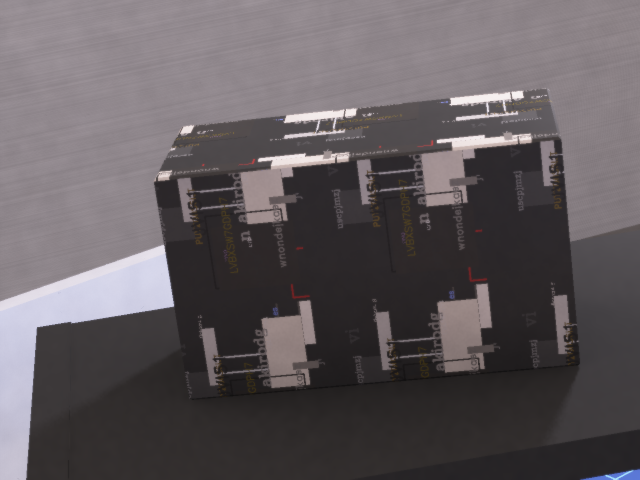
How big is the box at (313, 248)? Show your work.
Physical span ≈ 12.5 cm
Endpoints: (167, 262), (568, 226)
Span in pixels = √((568 - 167)² + (262 - 226)²) = 403 px
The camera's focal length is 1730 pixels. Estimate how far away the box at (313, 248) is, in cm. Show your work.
Distance = focal length · physical span / span in pixels = 1730 · 12.5 / 403 = 53.7 cm
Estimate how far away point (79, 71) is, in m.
3.48
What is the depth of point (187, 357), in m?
0.55
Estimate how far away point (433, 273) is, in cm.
53.6
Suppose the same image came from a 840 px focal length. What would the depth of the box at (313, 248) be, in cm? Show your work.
Distance = focal length · physical span / span in pixels = 840 · 12.5 / 403 = 26.1 cm
